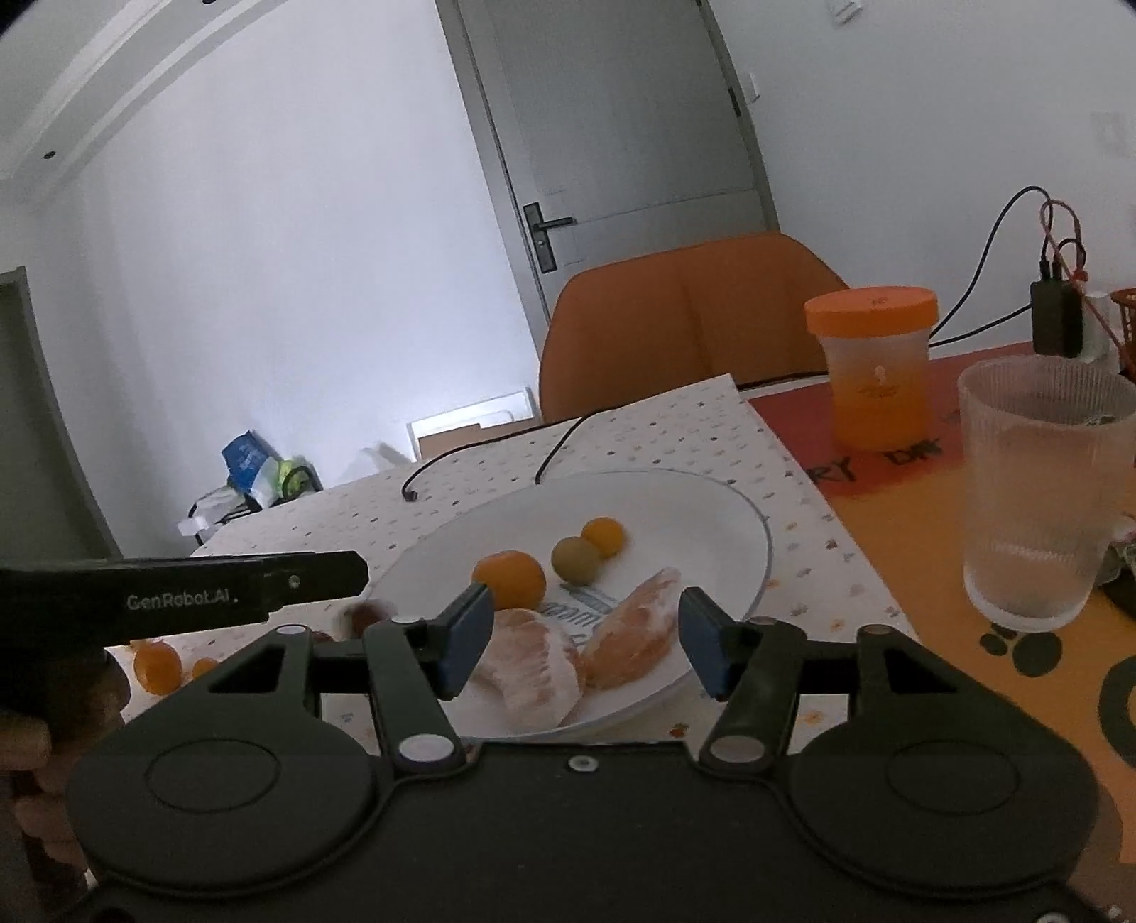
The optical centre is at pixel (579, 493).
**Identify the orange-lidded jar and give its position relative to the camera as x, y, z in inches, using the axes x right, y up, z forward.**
[7.4, 3.5, 11.8]

